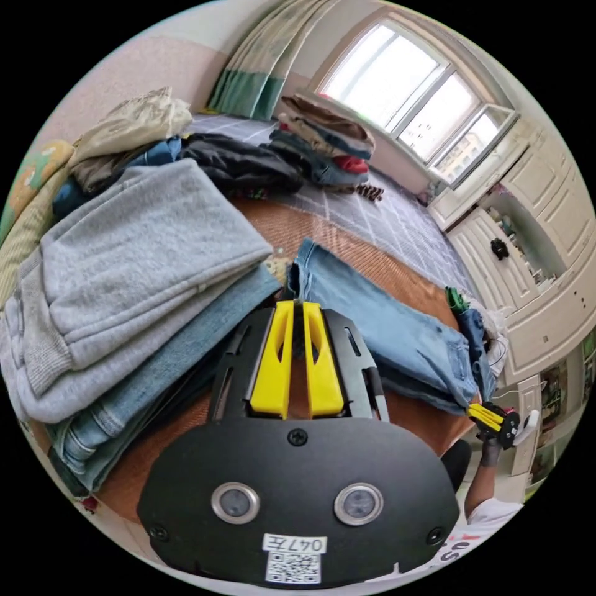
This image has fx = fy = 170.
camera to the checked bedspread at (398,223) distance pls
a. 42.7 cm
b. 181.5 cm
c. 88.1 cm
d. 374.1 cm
c
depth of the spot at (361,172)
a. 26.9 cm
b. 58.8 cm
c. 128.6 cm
b
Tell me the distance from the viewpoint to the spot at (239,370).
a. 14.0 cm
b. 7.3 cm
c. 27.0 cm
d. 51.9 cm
b
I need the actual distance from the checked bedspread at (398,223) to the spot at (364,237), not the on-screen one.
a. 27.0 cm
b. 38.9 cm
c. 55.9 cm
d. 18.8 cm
c
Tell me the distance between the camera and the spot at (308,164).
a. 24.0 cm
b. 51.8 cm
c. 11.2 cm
b
